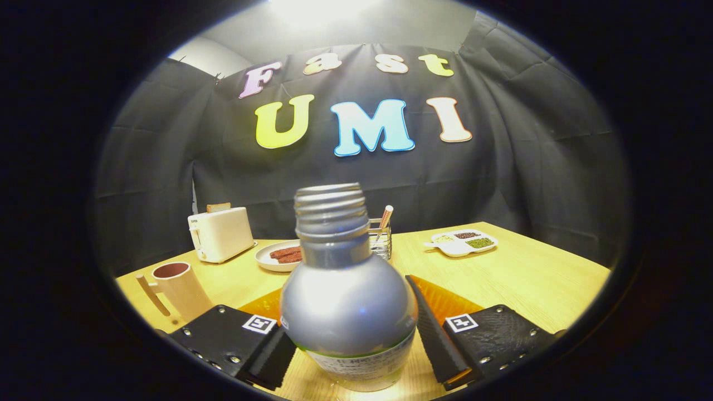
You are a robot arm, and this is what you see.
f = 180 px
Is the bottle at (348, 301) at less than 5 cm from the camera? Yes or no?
No.
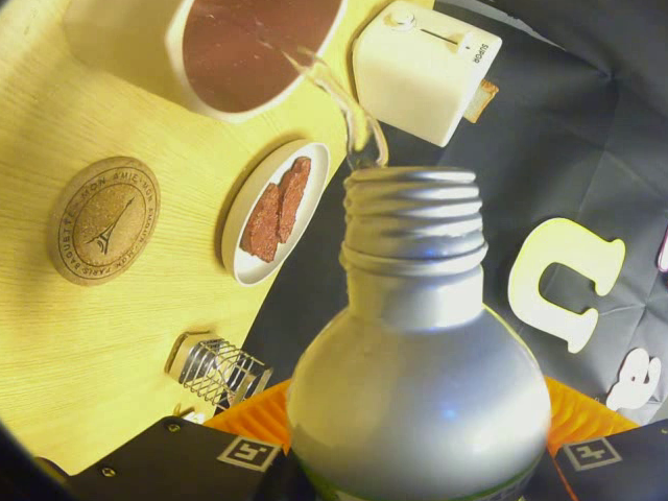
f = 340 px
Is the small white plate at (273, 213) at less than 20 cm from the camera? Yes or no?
No.
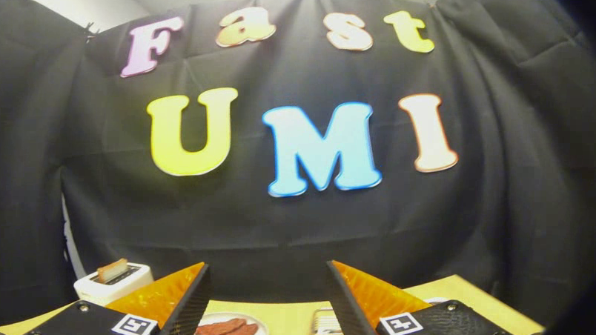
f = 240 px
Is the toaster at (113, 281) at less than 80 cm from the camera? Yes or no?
Yes.
